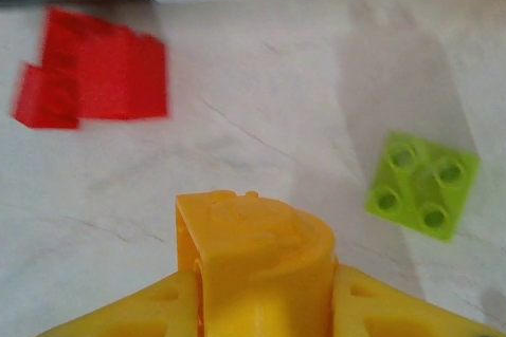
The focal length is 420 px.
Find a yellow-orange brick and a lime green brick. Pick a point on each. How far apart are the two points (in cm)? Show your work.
Yellow-orange brick: pixel (252, 232), depth ~ 8.7 cm
Lime green brick: pixel (421, 185), depth ~ 14.2 cm
Offset in the image plane ~ 5.8 cm
Depth offset = 14.2 - 8.7 = 5.5 cm
Straight-line distance = sqrt(offset in the image plane**2 + depth offset**2) = sqrt(5.8**2 + 5.5**2) = 8.0 cm
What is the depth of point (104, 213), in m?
0.237
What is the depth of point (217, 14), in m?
0.203
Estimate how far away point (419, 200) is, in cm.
14.2
